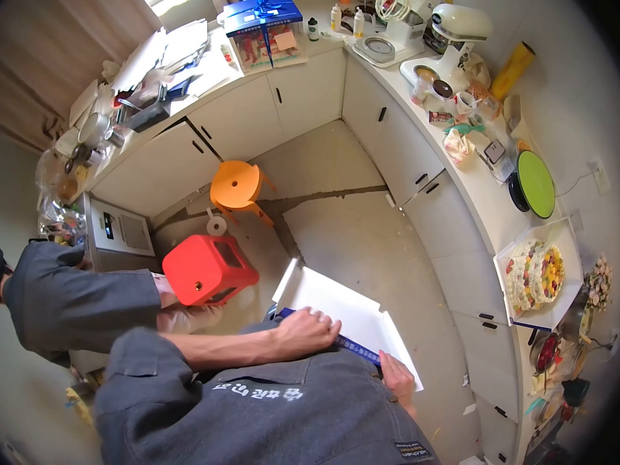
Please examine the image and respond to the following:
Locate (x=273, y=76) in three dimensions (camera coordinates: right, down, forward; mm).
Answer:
(-166, -770, 988)

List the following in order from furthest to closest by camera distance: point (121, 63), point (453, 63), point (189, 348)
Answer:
1. point (121, 63)
2. point (453, 63)
3. point (189, 348)

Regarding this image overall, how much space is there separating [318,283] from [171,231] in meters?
1.37

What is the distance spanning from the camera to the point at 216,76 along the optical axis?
881 millimetres

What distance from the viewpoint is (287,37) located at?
723mm

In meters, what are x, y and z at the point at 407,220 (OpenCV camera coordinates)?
(0.672, -0.079, 1.539)

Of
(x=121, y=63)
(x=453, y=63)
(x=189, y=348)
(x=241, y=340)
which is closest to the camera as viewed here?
(x=189, y=348)

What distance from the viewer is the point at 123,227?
1.12 meters

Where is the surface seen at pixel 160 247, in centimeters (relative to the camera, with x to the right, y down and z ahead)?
(-115.1, 12.4, 158.0)

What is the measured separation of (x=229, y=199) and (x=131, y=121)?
62.8cm

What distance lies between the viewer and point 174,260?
3.413ft

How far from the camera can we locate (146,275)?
83.4 cm

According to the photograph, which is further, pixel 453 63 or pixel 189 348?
pixel 453 63

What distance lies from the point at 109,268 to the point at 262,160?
1.25 meters

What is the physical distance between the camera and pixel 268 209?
5.211ft

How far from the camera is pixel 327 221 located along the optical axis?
5.135ft

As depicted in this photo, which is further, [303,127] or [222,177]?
[303,127]

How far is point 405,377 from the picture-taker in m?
0.39

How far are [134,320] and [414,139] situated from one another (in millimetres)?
1351

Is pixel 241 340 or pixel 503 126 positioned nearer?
pixel 241 340

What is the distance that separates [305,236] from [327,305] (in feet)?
2.97

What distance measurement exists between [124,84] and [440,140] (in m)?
1.57

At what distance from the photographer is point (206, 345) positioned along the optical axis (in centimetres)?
30.5
